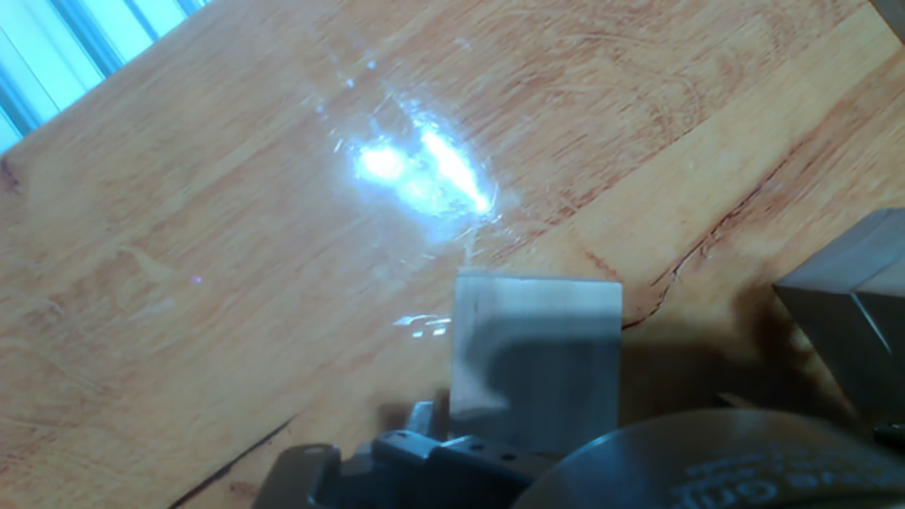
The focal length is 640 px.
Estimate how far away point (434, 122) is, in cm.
27.9
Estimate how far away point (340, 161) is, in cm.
27.9
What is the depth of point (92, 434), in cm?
27.9
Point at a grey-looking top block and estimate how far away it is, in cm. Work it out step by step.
Pixel: (539, 325)
Endpoints: (455, 360), (618, 368)
Apparent size = sqrt((618 - 455)^2 + (368 - 360)^2) = 163 px
Actual size: about 5.7 cm
Depth = focal length * actual size / apparent size = 640 * 5.7 / 163 = 22.4 cm
